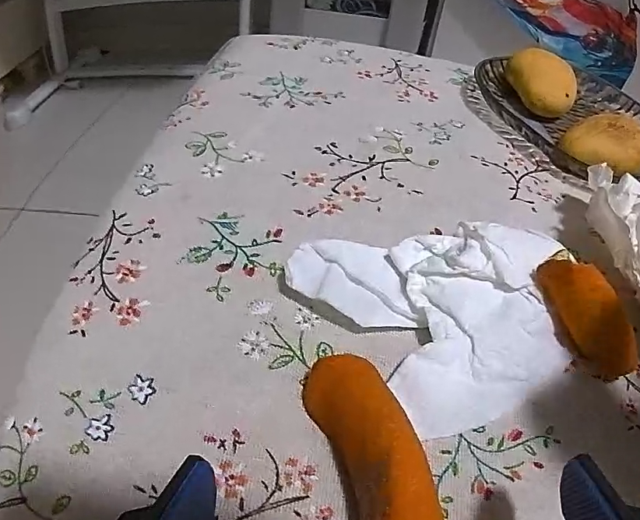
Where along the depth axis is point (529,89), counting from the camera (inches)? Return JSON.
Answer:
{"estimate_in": 10.6}
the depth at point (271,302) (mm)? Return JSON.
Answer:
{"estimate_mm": 163}
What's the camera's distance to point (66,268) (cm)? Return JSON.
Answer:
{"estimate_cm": 73.6}
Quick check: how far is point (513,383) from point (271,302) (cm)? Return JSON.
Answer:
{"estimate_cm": 8.6}
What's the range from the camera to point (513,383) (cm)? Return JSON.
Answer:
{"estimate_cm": 14.5}
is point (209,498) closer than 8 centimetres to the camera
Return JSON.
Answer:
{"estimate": false}
